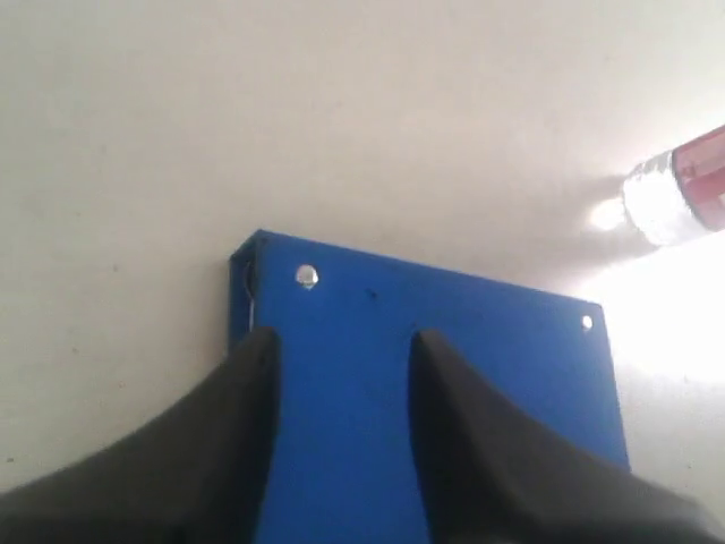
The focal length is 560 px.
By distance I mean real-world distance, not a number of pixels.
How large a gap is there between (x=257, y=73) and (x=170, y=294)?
0.332 feet

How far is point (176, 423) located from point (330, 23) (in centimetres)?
22.6

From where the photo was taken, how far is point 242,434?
0.269 ft

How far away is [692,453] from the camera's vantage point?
0.31m

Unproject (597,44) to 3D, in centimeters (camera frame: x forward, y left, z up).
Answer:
(43.7, -18.4, 15.7)

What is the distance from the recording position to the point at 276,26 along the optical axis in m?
0.24

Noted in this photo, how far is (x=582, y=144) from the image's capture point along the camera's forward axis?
36.8cm

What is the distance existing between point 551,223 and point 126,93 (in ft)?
0.74

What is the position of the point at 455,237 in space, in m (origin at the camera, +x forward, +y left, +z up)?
(0.264, -0.045, 0.005)

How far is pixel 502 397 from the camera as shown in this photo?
3.58 inches

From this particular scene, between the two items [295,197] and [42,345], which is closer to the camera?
[42,345]

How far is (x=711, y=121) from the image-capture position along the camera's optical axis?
1.760 ft

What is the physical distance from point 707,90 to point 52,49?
0.59m

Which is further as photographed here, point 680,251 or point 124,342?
point 680,251

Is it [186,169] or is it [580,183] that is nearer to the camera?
[186,169]

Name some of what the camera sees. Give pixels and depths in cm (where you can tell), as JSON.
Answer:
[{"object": "binder", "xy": [476, 341]}, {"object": "bottle", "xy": [685, 193], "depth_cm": 35.2}]

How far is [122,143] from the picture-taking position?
185mm

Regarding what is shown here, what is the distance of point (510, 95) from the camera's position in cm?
33.6
